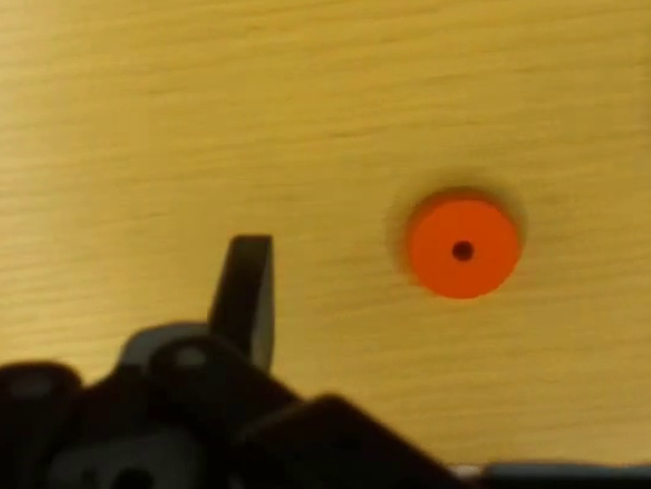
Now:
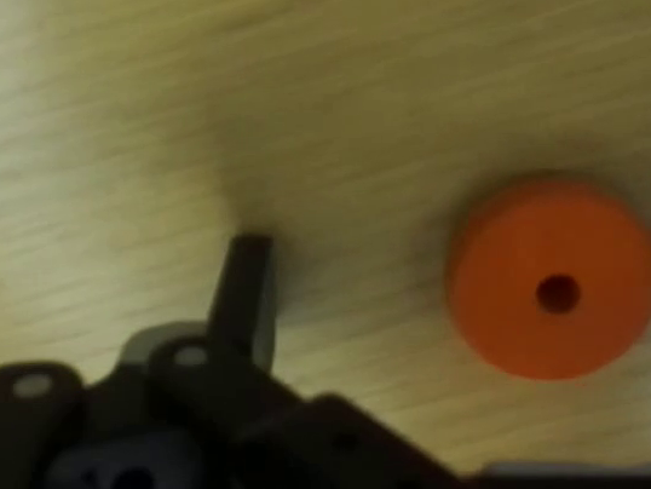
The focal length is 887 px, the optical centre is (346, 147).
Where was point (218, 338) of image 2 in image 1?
on the gripper
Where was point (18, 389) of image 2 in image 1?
on the gripper
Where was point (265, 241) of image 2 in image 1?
on the gripper
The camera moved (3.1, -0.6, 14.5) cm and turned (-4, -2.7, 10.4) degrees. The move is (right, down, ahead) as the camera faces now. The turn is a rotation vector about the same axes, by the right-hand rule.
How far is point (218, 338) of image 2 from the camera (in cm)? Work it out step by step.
Same point in image 1: it moves with the camera, so can't triangulate
Depth ~ 12.0 cm
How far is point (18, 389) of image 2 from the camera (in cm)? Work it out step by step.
Same point in image 1: it moves with the camera, so can't triangulate
Depth ~ 10.4 cm
